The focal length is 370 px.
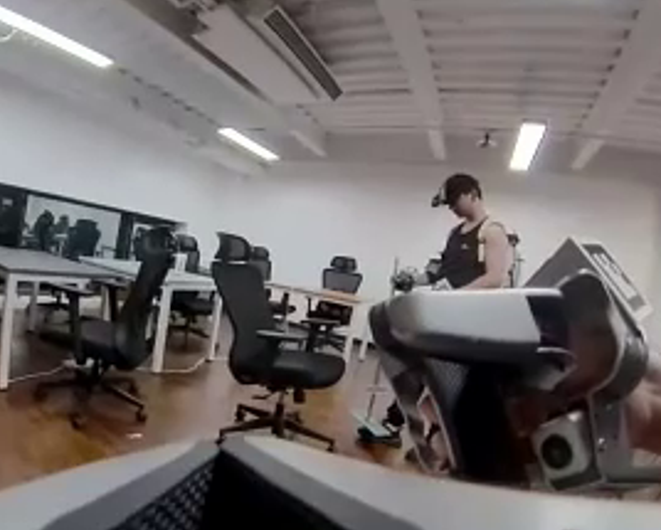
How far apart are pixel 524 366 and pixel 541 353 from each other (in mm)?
11

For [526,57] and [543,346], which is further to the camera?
[526,57]

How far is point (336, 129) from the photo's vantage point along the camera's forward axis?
4.794m

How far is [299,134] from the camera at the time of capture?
4391 millimetres

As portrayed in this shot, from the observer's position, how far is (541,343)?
0.194 metres

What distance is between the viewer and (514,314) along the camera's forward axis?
193mm

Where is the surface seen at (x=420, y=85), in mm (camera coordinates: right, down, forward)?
(833, -1528, 3113)

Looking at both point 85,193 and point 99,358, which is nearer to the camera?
point 99,358

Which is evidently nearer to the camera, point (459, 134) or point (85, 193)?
point (85, 193)

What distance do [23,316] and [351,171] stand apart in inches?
166.09

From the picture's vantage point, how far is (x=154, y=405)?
2.044 m

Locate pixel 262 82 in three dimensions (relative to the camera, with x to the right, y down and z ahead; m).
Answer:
(-0.551, -1.671, 3.136)

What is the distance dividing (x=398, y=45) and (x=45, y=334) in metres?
3.003

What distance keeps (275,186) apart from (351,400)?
3.229 metres

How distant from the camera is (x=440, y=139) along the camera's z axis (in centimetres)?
419.0

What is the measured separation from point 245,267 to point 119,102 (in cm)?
268.5

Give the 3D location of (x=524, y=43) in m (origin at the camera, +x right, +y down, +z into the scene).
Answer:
(1.547, -1.608, 2.543)

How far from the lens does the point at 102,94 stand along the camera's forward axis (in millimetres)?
3077

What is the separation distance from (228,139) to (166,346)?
303.8cm

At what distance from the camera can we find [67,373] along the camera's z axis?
2050 millimetres

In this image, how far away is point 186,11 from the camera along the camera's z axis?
2325 millimetres

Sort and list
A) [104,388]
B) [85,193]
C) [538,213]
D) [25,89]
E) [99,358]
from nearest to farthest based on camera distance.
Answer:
[99,358] < [104,388] < [25,89] < [85,193] < [538,213]

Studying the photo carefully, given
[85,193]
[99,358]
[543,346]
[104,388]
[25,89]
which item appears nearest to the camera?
[543,346]
